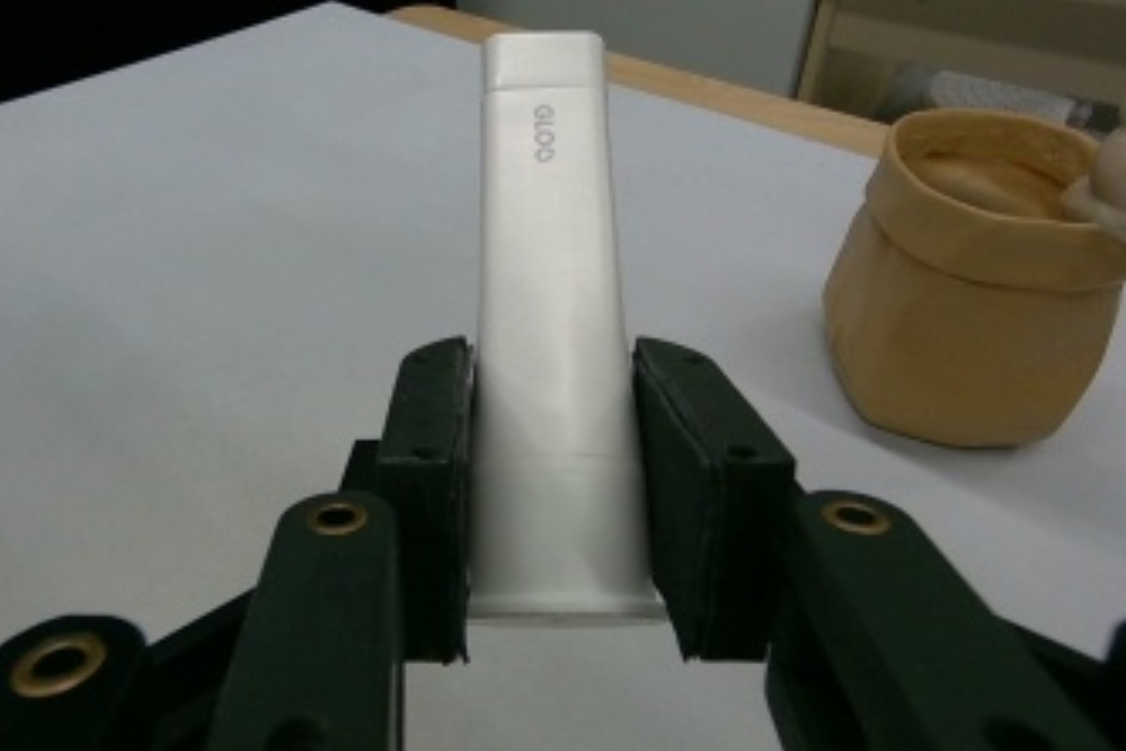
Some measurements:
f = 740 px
### If air were blown at the tan pouch from the outside inward toward the photo's middle, which way would the tan pouch be pushed, right or left?
left

### An arrow in the image starts at the tan pouch and ends at the white tube. Ignoring vertical movement, which way does it point, right or left?
left

### If a printer prints this photo starting from its top edge, which of the tan pouch or the white tube gets printed first?
the tan pouch

### To make 'the tan pouch is ___ the camera than the white tube' false, which would you put in the blank, farther from or closer to?
closer to

